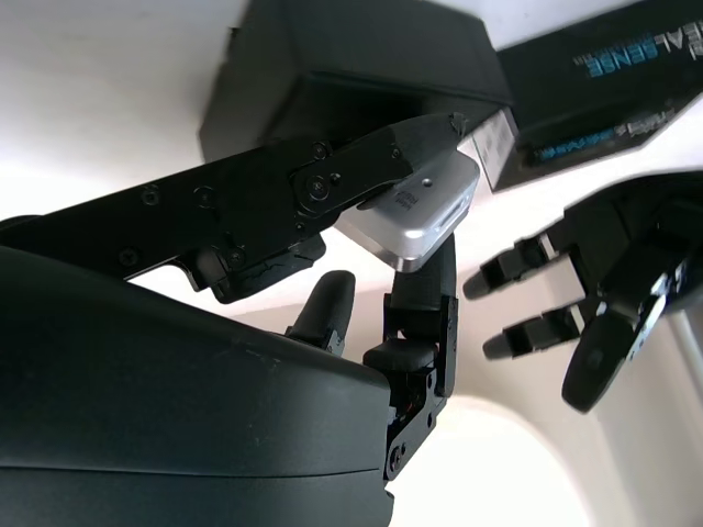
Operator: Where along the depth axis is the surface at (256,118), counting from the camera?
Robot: The camera is 13.1 centimeters from the surface at (256,118).
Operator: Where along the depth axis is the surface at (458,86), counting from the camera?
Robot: The camera is 13.8 centimeters from the surface at (458,86).
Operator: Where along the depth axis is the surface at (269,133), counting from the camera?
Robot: The camera is 12.9 centimeters from the surface at (269,133).
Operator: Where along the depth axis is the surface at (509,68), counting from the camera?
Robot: The camera is 18.4 centimeters from the surface at (509,68).
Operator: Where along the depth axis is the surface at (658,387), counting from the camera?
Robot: The camera is 113.8 centimeters from the surface at (658,387).
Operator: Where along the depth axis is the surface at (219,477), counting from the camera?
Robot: The camera is 6.2 centimeters from the surface at (219,477).
